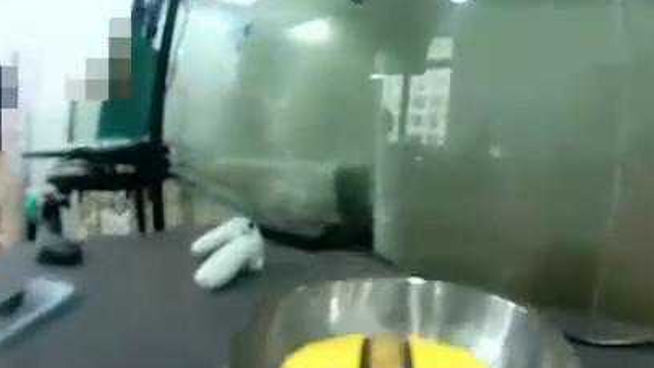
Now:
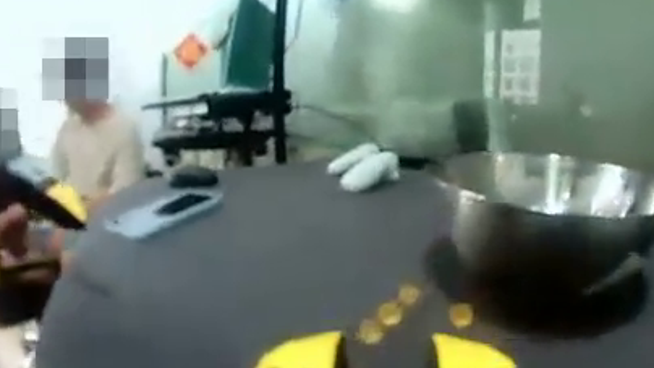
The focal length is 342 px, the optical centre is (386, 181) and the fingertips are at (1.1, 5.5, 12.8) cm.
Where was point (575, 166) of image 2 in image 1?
[445, 293]
